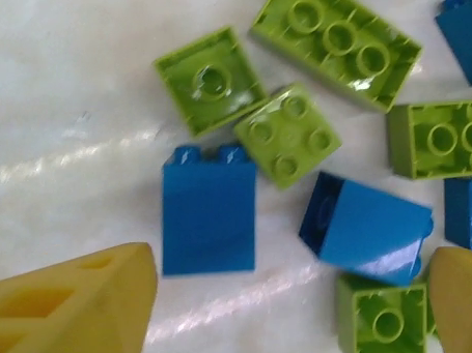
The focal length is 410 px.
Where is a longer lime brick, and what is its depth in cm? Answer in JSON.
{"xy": [309, 21], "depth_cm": 16.2}
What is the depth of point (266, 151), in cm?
15.5
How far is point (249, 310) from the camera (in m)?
0.172
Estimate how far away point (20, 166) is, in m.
0.154
